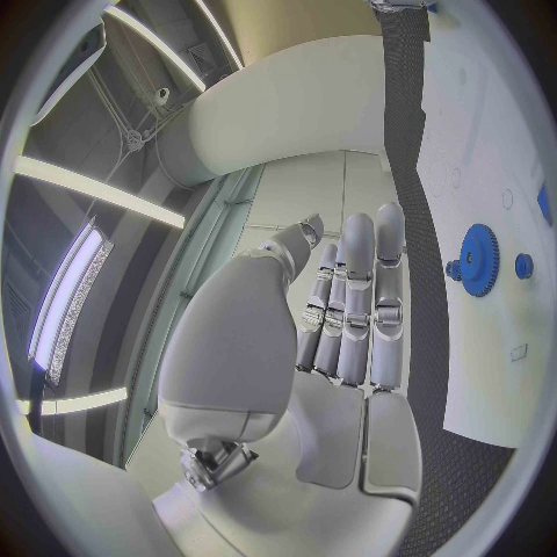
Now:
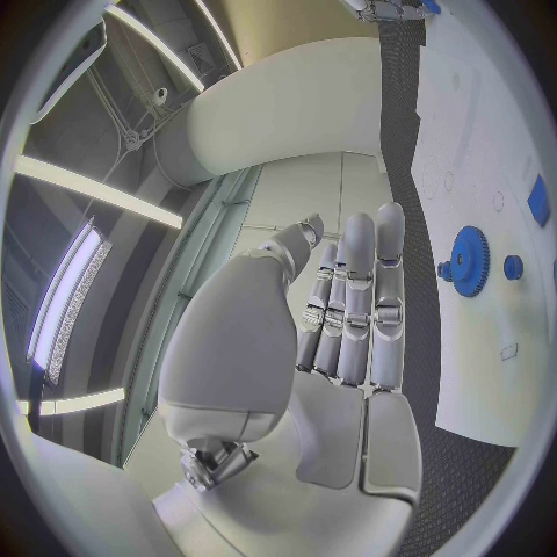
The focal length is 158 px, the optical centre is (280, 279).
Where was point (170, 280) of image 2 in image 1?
[172, 280]
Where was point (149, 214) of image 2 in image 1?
[151, 214]
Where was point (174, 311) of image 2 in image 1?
[176, 311]
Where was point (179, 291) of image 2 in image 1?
[181, 291]
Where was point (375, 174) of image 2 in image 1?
[378, 172]
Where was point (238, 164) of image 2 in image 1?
[240, 163]
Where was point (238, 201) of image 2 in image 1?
[240, 200]
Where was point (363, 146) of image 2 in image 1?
[366, 145]
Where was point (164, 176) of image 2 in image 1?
[166, 177]
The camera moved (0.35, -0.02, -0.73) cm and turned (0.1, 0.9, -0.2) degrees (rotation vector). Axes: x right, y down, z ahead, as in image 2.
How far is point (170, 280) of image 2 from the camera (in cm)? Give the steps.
In image 1: (172, 280)
Lens distortion: too large to triangulate
Estimated depth ≈ 148.9 cm
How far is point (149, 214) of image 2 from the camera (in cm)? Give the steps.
In image 1: (151, 214)
Lens distortion: too large to triangulate
Estimated depth ≈ 100.4 cm
